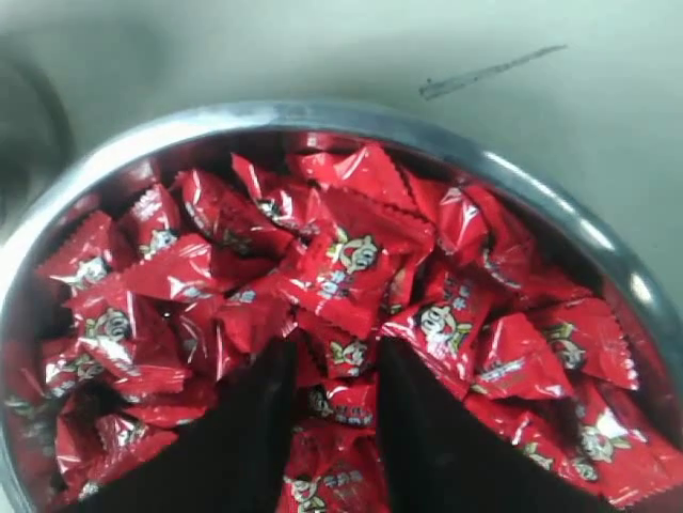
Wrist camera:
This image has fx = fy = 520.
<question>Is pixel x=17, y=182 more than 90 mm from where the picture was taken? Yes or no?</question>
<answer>Yes</answer>
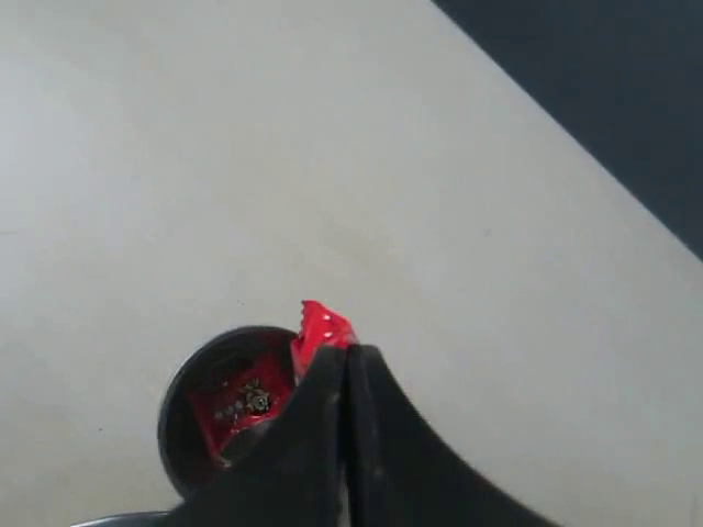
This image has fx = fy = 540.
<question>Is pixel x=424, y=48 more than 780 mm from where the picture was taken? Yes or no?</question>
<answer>No</answer>
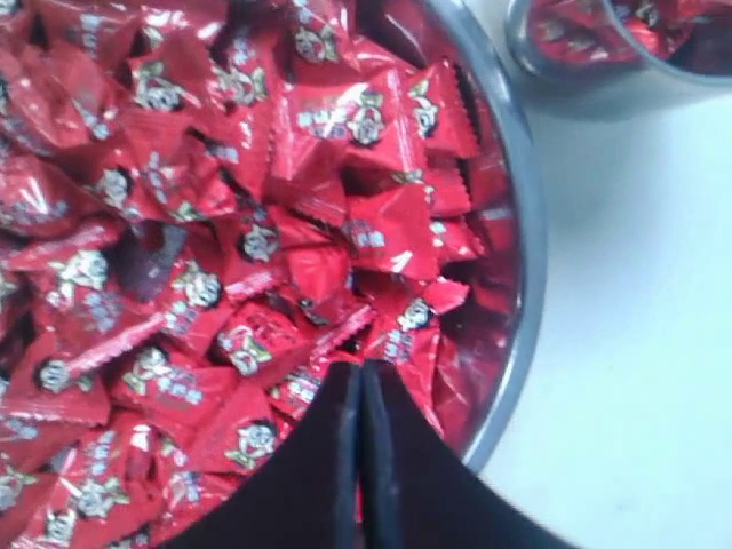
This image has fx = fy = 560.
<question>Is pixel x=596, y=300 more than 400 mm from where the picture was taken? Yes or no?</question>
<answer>No</answer>
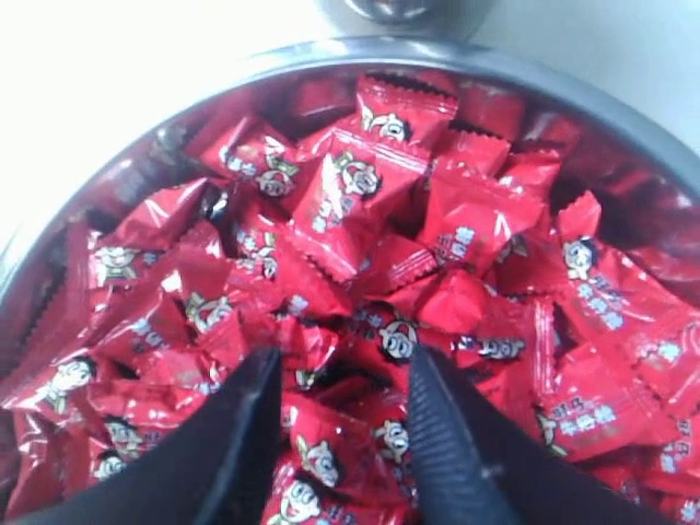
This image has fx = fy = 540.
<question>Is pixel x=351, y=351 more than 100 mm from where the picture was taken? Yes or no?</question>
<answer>Yes</answer>
